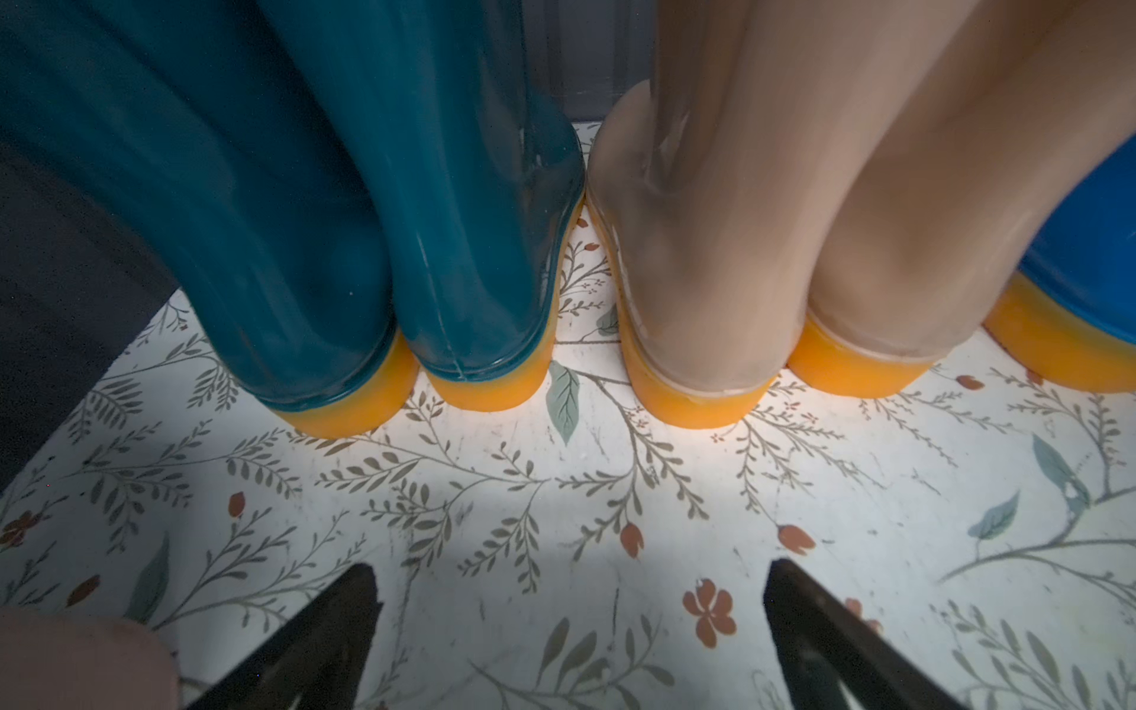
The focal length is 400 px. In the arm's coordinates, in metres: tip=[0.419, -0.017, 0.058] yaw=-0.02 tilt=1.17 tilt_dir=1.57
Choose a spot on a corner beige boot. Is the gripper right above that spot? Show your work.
Corner beige boot: pixel (731, 151)
Spot straight below the gripper: (574, 612)
Error right in the image ~ 0.038 m
Error up in the image ~ 0.061 m
Image right, in the arm's axes = (cos(yaw), sin(yaw)) = (cos(-0.02), sin(-0.02)) = (1.000, -0.020)
Image up, in the arm's axes = (-sin(yaw), cos(yaw)) = (0.020, 1.000)
Move = error right * image right + error up * image up = 0.038 * (1.000, -0.020) + 0.061 * (0.020, 1.000) = (0.039, 0.060) m
Goal = tip + move = (0.419, -0.017) + (0.039, 0.060) = (0.458, 0.043) m
Distance to move = sqrt(0.039**2 + 0.060**2) = 0.072 m
Lined up (within 0.02 m)? 0.072 >= 0.02, so no
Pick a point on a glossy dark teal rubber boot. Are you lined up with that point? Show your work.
Glossy dark teal rubber boot: pixel (463, 149)
Spot straight below the gripper: (574, 612)
Error right in the image ~ -0.020 m
Error up in the image ~ 0.072 m
Image right, in the arm's axes = (cos(yaw), sin(yaw)) = (cos(-0.02), sin(-0.02)) = (1.000, -0.020)
Image up, in the arm's axes = (-sin(yaw), cos(yaw)) = (0.020, 1.000)
Move = error right * image right + error up * image up = -0.020 * (1.000, -0.020) + 0.072 * (0.020, 1.000) = (-0.019, 0.072) m
Goal = tip + move = (0.419, -0.017) + (-0.019, 0.072) = (0.400, 0.055) m
Distance to move = sqrt((-0.019)**2 + 0.072**2) = 0.074 m
Lined up (within 0.02 m)? 0.074 >= 0.02, so no
